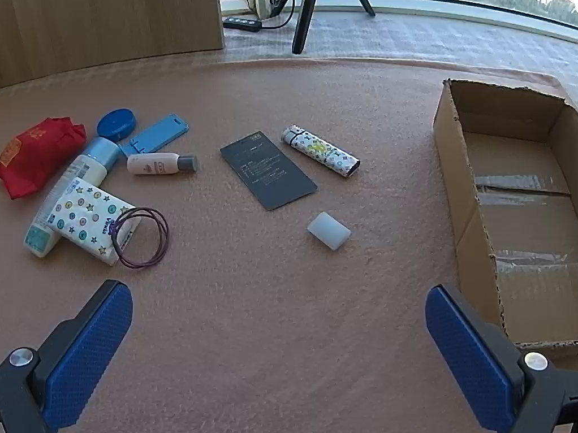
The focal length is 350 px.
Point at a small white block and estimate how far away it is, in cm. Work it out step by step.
Pixel: (328, 229)
Edges: (312, 218), (344, 243)
Size in the image = sqrt((344 - 312)^2 + (243 - 218)^2) = 41 px
True size ≈ 3.2 cm
Distance from the camera = focal length * true size / size in the image = 350 * 3.2 / 41 = 27.3 cm
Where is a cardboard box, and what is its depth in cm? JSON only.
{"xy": [462, 181], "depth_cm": 24.8}
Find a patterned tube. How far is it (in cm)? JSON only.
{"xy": [321, 150], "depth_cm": 33.1}
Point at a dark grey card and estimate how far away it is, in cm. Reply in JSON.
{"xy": [268, 173], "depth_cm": 33.0}
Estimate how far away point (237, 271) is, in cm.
26.9
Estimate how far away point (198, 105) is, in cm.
40.8
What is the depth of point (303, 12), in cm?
45.0
